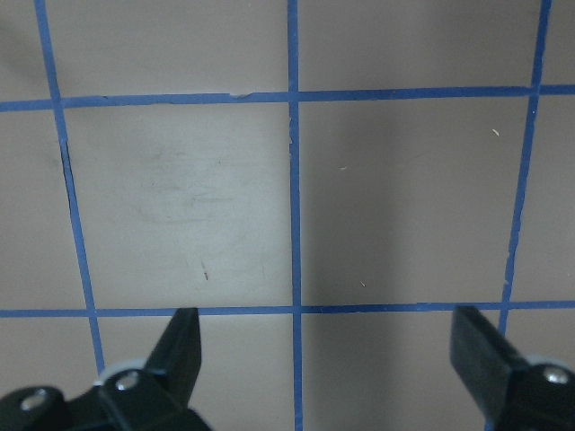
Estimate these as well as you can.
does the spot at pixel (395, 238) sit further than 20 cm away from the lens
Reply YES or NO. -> YES
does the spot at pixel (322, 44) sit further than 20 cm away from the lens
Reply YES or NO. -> YES
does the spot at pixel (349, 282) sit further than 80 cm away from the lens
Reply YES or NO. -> NO
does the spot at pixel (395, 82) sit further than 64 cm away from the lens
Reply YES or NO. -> NO
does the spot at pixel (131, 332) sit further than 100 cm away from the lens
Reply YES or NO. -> NO
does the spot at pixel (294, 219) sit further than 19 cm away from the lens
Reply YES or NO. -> YES
